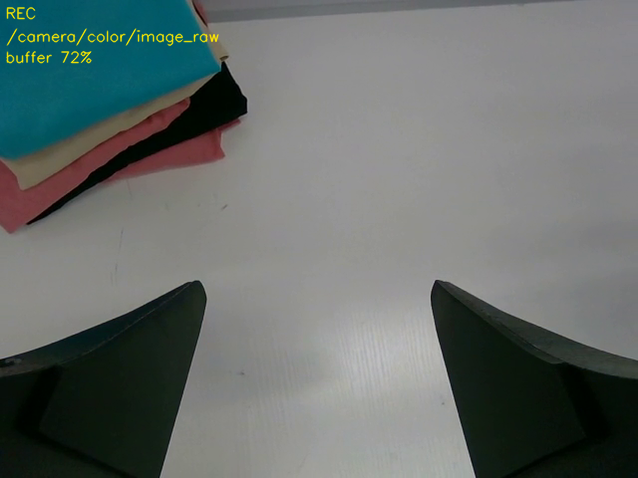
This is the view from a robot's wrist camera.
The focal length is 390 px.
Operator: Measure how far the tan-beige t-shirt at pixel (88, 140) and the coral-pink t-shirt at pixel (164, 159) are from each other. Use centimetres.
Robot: 8.4
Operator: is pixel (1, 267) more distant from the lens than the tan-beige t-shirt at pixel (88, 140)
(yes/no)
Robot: yes
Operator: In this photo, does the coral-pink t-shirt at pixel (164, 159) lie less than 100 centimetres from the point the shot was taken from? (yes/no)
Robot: yes
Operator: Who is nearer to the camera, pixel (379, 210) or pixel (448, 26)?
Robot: pixel (379, 210)
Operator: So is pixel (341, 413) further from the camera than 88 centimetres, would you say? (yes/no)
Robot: no
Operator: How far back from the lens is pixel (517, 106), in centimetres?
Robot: 50.9
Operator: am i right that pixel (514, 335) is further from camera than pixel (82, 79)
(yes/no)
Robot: no
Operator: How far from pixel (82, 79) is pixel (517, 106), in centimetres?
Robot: 49.7
